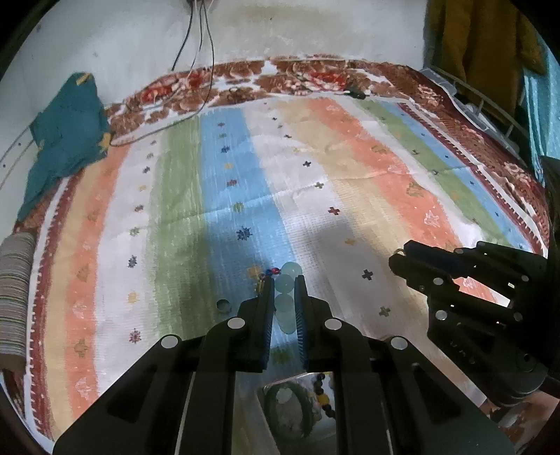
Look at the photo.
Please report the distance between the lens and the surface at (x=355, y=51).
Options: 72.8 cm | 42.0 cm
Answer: 72.8 cm
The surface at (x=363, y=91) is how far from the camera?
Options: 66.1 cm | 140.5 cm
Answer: 66.1 cm
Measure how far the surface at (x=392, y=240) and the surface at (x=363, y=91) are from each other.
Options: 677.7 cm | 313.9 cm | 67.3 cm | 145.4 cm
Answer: 67.3 cm
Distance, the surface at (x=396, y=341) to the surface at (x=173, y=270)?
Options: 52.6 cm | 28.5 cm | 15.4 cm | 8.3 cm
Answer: 28.5 cm
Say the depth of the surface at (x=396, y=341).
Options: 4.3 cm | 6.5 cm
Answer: 6.5 cm
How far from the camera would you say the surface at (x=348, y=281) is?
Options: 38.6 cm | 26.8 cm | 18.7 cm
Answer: 26.8 cm
